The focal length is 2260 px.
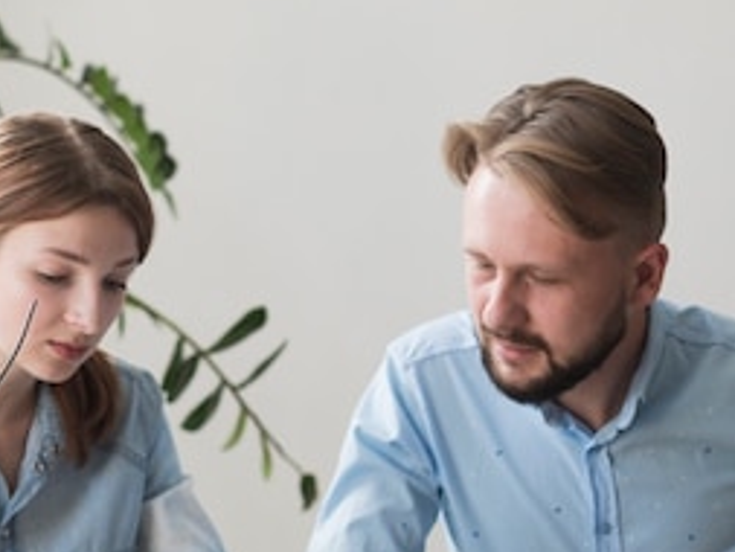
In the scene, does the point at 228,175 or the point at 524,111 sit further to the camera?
the point at 228,175

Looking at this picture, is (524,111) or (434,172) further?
(434,172)

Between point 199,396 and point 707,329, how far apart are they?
5.87 feet

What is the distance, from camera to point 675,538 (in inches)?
83.4

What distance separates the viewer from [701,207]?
3835 millimetres

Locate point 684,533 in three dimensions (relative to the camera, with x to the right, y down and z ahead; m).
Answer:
(0.30, 0.24, 2.12)

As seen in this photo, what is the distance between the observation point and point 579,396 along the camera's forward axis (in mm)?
2109

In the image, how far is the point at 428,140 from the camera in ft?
12.5

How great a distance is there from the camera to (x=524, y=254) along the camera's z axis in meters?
1.99

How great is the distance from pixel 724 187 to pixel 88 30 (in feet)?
3.63

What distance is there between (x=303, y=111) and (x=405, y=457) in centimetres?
171

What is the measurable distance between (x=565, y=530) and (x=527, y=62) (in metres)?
1.77

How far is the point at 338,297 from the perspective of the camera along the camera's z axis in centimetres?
383

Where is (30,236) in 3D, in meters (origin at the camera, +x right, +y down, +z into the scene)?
(-0.28, -0.03, 1.86)

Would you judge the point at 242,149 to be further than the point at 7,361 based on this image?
Yes

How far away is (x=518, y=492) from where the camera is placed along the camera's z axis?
2.14 m

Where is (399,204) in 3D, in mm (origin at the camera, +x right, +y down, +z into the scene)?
(54, -121, 3819)

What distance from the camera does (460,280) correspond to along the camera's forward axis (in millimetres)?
3829

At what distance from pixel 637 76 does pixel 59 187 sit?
2.09m

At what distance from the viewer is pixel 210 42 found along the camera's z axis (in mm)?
3774

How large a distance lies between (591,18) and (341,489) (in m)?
1.83
